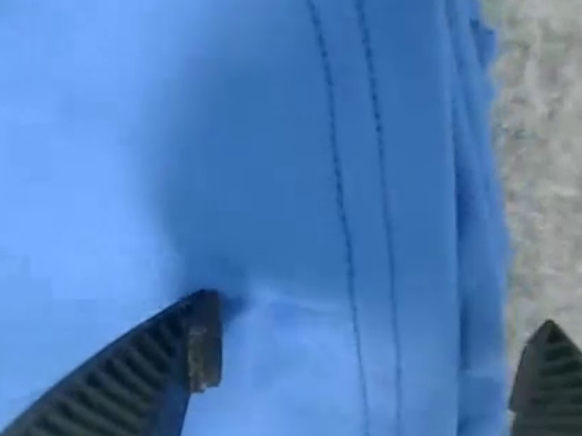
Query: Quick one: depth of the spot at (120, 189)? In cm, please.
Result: 12.2
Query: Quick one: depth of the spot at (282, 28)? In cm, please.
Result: 10.9
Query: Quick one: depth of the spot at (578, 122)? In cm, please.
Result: 12.5
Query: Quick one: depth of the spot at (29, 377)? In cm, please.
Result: 14.0
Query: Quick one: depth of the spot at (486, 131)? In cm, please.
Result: 12.0
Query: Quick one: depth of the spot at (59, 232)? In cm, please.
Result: 12.6
